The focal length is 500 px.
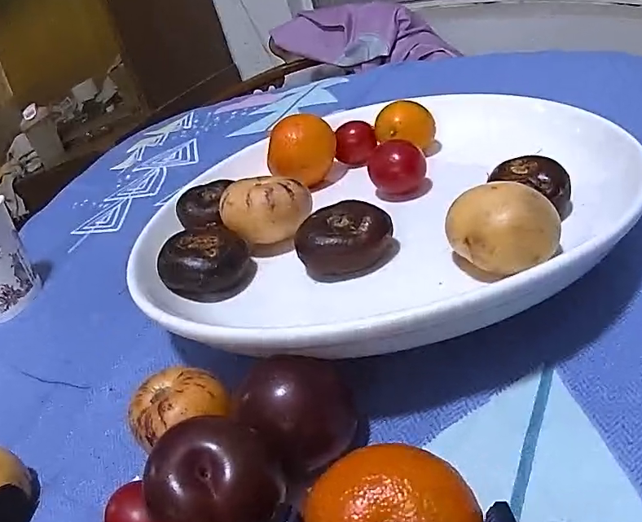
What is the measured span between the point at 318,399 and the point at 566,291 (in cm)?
11.5

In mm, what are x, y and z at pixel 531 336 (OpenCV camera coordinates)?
(79, 26, 176)

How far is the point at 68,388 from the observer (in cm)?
24.3

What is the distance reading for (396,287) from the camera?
0.202 m

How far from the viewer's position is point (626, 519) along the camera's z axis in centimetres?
10.8

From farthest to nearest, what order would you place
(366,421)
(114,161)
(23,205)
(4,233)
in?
(23,205) > (114,161) > (4,233) > (366,421)

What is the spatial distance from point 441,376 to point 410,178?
0.400ft

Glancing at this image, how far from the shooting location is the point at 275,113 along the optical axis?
19.91 inches

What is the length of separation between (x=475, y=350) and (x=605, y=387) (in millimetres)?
51

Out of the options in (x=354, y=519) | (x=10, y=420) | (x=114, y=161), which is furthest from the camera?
(x=114, y=161)

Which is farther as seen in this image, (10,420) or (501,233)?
(10,420)

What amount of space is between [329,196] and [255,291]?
96mm

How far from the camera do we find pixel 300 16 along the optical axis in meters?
1.110

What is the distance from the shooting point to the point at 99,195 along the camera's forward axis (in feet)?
1.673

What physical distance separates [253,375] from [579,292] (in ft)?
0.439

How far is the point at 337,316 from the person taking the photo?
19.8cm

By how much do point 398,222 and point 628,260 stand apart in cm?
11.2

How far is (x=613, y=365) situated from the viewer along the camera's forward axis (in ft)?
0.505

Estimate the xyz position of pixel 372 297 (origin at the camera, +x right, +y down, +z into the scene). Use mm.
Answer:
(21, 15, 201)

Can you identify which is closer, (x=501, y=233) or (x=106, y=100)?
(x=501, y=233)

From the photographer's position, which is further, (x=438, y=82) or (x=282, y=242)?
(x=438, y=82)

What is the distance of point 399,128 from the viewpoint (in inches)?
11.86

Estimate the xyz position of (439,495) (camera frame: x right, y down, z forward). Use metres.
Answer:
(0.026, 0.053, 0.102)
